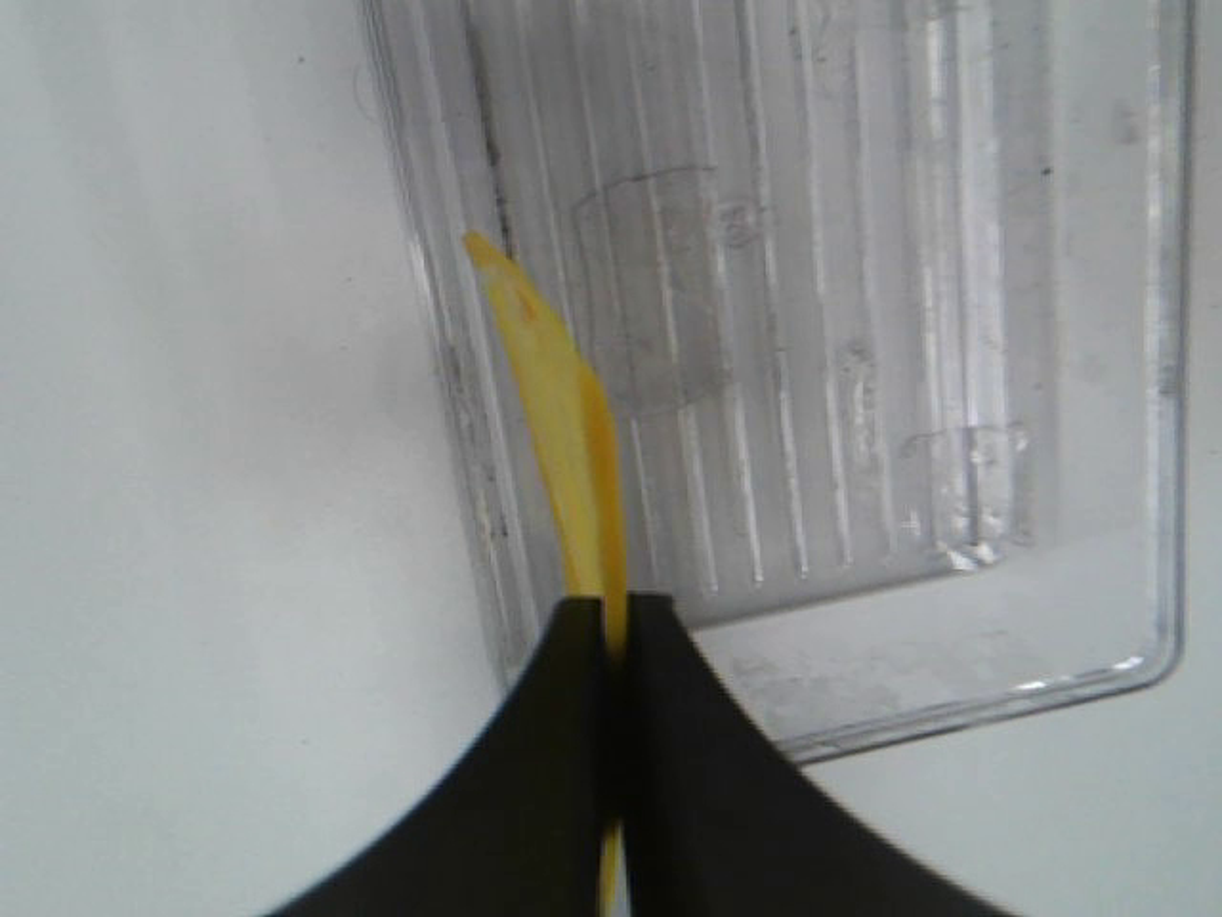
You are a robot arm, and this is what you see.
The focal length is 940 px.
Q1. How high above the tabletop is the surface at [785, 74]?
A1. 0 millimetres

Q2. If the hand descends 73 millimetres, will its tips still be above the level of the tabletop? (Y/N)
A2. Y

